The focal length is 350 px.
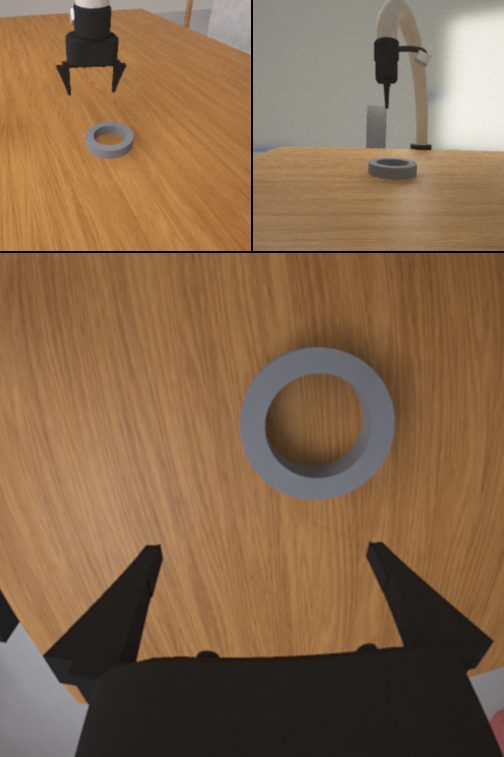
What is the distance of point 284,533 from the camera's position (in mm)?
303

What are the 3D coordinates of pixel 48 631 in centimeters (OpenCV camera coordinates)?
(-25.9, 16.2, 37.8)

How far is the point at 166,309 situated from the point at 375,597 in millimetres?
322

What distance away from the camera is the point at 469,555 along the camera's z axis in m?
0.313

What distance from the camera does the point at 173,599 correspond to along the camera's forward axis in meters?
0.341

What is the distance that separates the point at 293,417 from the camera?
25.7cm

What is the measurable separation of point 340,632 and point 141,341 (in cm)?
34.0

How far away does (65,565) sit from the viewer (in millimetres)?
326

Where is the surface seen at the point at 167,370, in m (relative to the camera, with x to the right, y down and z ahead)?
(-0.062, -0.100, 0.241)

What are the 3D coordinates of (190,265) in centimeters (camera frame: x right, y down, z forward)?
(-4.3, -16.9, 20.6)

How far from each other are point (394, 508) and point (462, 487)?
0.070 metres

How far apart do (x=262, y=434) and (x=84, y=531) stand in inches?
7.62

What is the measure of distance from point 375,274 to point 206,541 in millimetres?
258

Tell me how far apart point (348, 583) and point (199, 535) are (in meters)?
0.150

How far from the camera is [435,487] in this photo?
28.0cm

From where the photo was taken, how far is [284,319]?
224 millimetres

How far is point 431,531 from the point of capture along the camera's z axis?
30.0cm

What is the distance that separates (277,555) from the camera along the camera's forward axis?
1.026 feet
